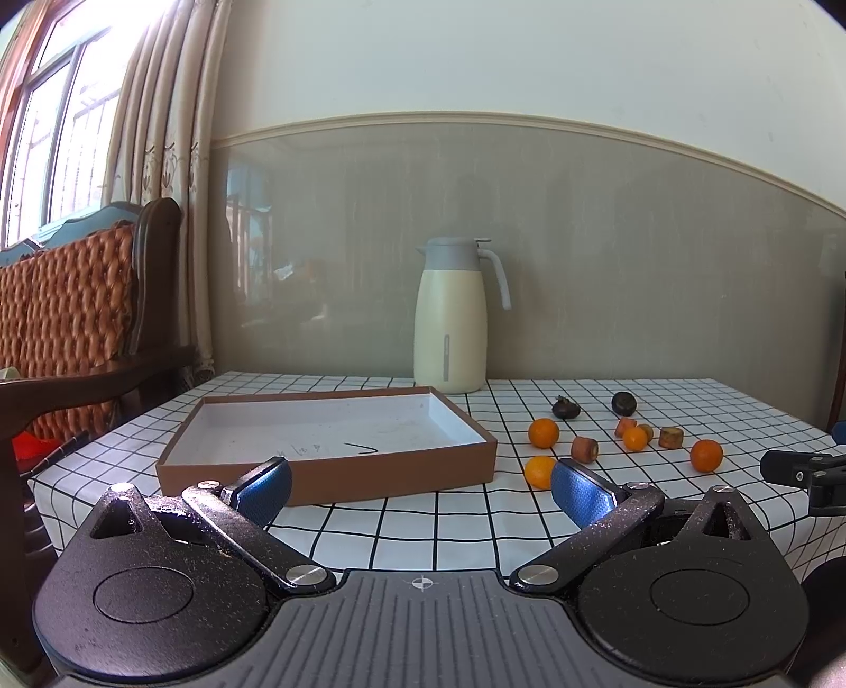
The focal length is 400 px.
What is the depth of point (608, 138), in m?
0.714
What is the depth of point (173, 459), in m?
0.340
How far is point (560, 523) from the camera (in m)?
0.316
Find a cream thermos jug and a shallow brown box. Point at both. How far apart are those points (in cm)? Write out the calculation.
Cream thermos jug: at (450, 318), depth ~ 67.5 cm
Shallow brown box: at (330, 428), depth ~ 52.2 cm
Difference across the image ~ 23.8 cm
Depth difference = 67.5 - 52.2 = 15.3 cm
Distance = sqrt(difference across the image**2 + depth difference**2) = sqrt(23.8**2 + 15.3**2) = 28.3 cm
